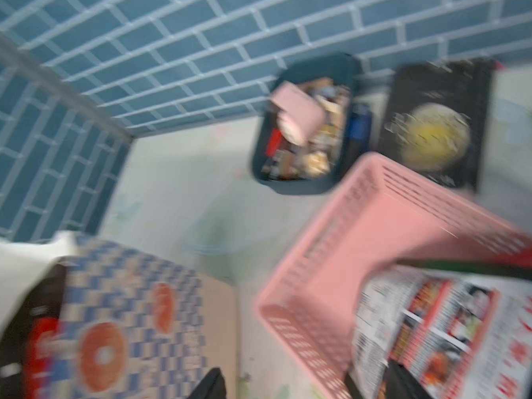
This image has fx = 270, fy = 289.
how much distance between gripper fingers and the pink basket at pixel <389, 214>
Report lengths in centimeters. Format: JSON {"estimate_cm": 34.6}
